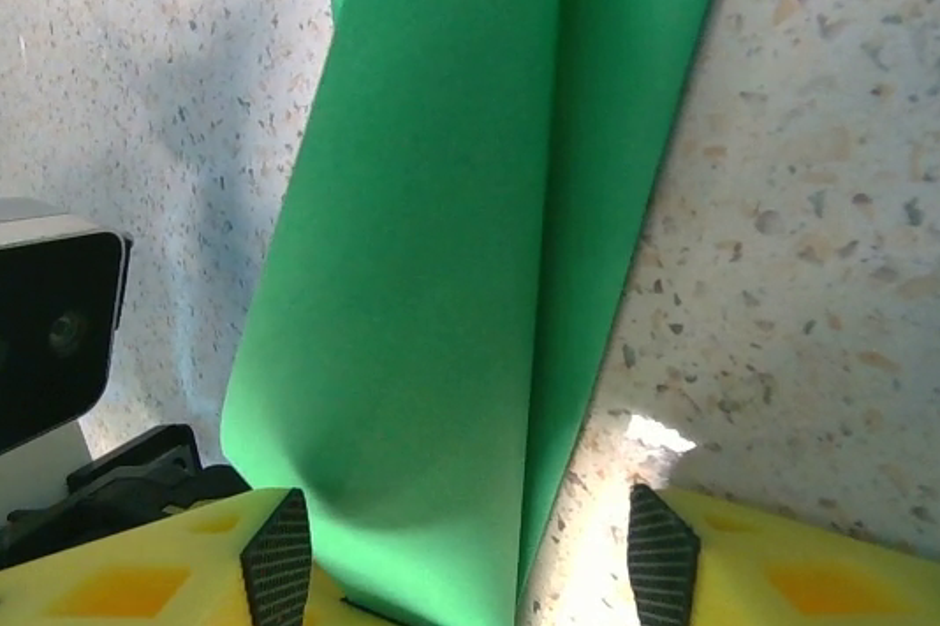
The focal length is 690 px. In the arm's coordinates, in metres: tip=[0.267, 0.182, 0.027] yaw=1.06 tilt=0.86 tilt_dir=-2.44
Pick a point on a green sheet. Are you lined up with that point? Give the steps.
Green sheet: at (518, 23)
Going straight down, the gripper lands at: (508, 503)
Offset right in the picture: about 0.008 m
Offset up in the picture: about 0.063 m
Picture right, in the arm's axes = (cos(yaw), sin(yaw)) = (cos(1.06), sin(1.06)) = (0.489, 0.872)
Picture up, in the arm's axes = (-sin(yaw), cos(yaw)) = (-0.872, 0.489)
Move = offset right * picture right + offset up * picture up = 0.008 * (0.489, 0.872) + 0.063 * (-0.872, 0.489) = (-0.051, 0.038) m
New position = tip + move = (0.267, 0.182) + (-0.051, 0.038) = (0.216, 0.220) m
Distance to move = sqrt((-0.051)^2 + 0.038^2) = 0.064 m
Lined up (within 0.02 m)? 0.064 >= 0.02, so no
